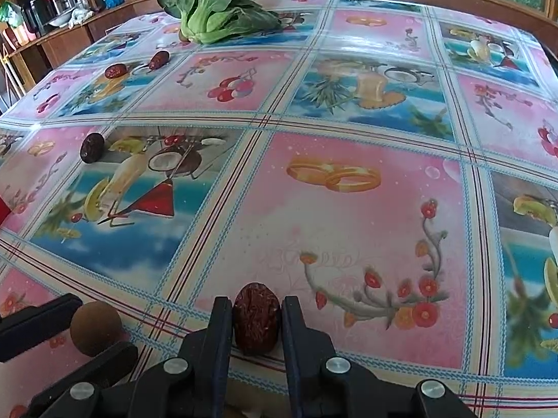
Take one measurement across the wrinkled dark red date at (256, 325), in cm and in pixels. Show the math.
Real span: about 3.0 cm
Endpoints: (256, 282), (256, 356)
Apparent span = 356 - 282 = 74 px
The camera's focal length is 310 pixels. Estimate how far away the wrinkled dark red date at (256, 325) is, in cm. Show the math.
Distance = focal length * real span / apparent span = 310 * 3.0 / 74 = 12.6 cm
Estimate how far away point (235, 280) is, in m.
0.143
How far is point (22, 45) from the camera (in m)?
1.257
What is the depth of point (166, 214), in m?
0.175
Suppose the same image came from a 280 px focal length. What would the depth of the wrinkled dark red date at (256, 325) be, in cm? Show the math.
Distance = focal length * real span / apparent span = 280 * 3.0 / 74 = 11.4 cm
